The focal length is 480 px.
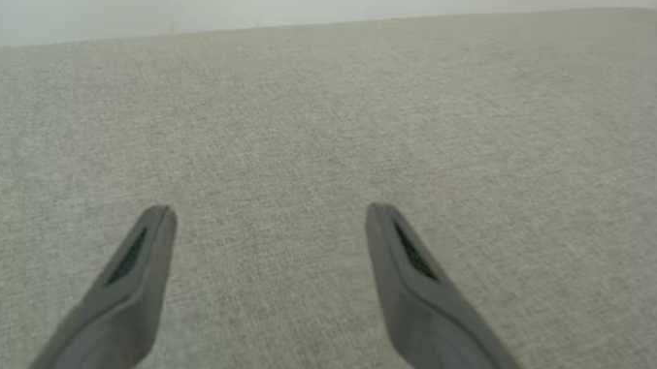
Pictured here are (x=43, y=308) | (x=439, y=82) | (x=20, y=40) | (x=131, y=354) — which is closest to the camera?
(x=131, y=354)

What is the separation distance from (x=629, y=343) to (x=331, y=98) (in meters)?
0.16

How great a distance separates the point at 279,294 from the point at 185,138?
91 millimetres

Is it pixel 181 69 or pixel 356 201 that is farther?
pixel 181 69

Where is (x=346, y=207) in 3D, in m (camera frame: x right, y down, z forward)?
(0.007, 0.009, 0.188)

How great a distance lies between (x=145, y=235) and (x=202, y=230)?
0.08m

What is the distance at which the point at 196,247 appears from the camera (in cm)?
16.2

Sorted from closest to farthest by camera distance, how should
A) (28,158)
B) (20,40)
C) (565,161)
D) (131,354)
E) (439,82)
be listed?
(131,354), (28,158), (565,161), (439,82), (20,40)

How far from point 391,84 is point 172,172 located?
0.471ft

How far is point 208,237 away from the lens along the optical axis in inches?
6.53

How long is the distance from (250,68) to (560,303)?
19.3 centimetres

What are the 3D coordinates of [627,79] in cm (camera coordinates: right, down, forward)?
(19.5, -7.0, 34.0)

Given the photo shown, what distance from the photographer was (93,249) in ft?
0.51

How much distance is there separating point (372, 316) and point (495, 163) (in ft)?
0.36

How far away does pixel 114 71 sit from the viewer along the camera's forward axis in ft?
0.86

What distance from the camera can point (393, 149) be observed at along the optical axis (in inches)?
8.81

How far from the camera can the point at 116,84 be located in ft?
0.80

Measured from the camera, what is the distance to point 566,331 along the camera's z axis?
16.4cm

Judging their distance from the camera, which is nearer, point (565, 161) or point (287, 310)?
point (287, 310)

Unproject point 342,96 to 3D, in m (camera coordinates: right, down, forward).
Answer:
(0.007, -0.047, 0.259)

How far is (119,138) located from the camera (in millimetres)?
202

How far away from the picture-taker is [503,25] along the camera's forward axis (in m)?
0.41

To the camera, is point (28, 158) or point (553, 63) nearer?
point (28, 158)
